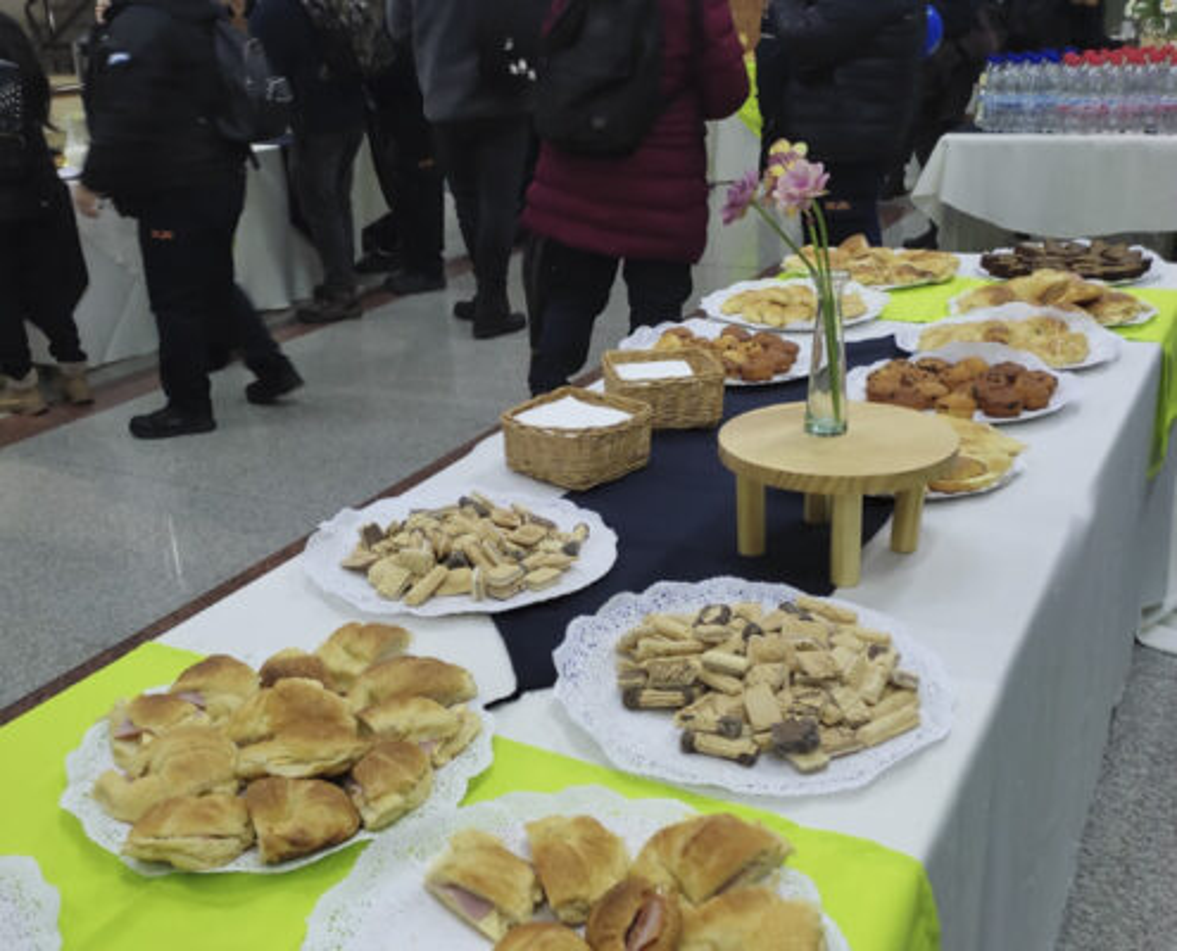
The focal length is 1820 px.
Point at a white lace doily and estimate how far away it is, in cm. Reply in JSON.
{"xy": [253, 857], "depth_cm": 146.3}
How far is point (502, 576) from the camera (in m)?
1.84
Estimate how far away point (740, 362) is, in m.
2.53
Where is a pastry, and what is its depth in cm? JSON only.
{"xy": [709, 857], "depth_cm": 140.1}
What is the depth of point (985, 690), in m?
1.67
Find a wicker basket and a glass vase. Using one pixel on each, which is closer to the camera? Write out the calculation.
Wicker basket: at (578, 445), depth: about 211.8 cm
Glass vase: at (828, 364), depth: about 191.1 cm
Depths: 191.1 < 211.8
Closer to the camera: glass vase
